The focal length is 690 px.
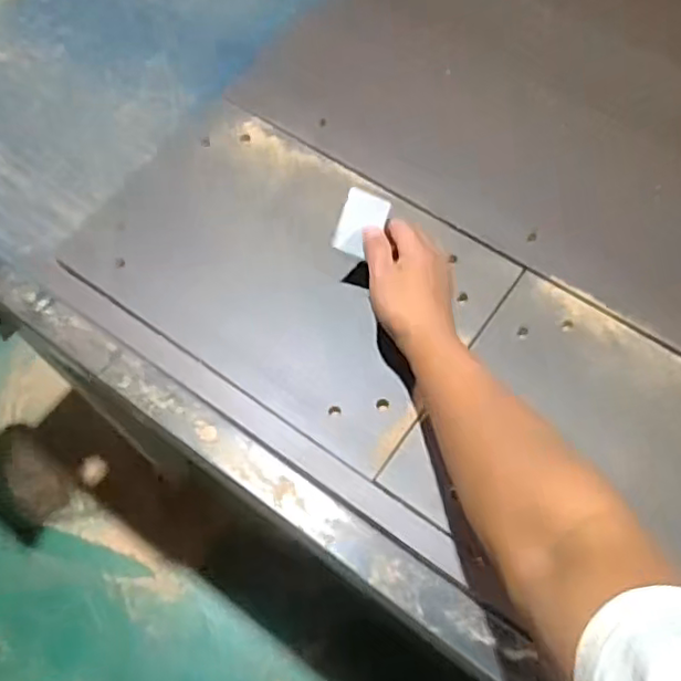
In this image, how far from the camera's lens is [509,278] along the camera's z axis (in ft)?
2.228

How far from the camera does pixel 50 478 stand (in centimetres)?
147.2

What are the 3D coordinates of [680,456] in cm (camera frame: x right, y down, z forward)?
(29.7, 10.1, 60.1)

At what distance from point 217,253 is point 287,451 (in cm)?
22.2

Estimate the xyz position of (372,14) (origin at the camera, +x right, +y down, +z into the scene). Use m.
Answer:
(0.038, -0.395, 0.835)

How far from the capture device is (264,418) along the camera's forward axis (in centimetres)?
62.1

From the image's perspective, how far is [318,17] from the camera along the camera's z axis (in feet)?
2.773

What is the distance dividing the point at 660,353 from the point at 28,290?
60.0 centimetres

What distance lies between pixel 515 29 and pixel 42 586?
50.91 inches

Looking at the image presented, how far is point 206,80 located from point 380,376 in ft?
1.408

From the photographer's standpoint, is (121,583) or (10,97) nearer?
(10,97)

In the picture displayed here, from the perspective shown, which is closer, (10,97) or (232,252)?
(232,252)

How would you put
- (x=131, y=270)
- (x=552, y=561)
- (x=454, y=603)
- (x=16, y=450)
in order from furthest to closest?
(x=16, y=450)
(x=131, y=270)
(x=454, y=603)
(x=552, y=561)

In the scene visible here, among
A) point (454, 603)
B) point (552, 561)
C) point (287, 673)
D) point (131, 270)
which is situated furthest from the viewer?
point (287, 673)

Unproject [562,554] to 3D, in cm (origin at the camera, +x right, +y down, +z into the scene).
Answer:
(11.9, 11.4, 36.8)

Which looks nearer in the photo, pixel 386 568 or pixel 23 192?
pixel 386 568

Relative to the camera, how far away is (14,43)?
33.41 inches

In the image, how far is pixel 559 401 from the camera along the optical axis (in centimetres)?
62.6

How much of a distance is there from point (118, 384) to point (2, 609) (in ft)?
3.284

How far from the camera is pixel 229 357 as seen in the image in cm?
64.0

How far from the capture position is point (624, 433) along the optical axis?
610 mm

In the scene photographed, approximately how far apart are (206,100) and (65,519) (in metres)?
0.992

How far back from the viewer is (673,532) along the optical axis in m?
0.580
